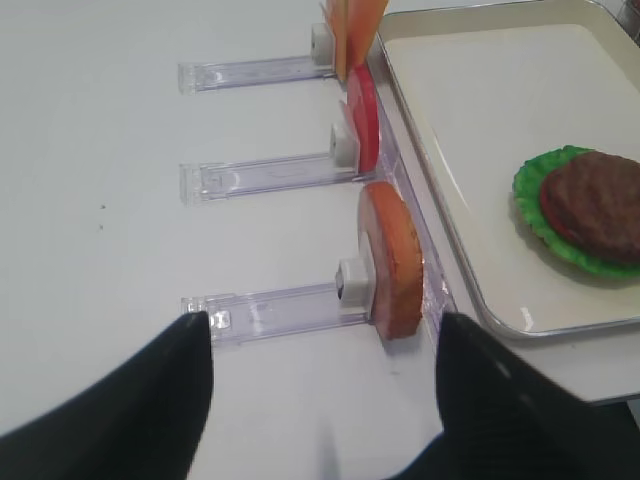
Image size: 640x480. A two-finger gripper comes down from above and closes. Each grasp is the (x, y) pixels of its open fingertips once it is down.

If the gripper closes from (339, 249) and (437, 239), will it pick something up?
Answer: Yes

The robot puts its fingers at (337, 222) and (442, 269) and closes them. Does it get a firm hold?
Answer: Yes

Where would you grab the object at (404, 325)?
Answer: [[354, 254], [425, 246]]

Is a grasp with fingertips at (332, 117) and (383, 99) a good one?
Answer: Yes

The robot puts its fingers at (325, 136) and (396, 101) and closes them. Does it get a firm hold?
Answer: Yes

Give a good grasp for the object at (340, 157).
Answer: [[336, 119], [385, 119]]

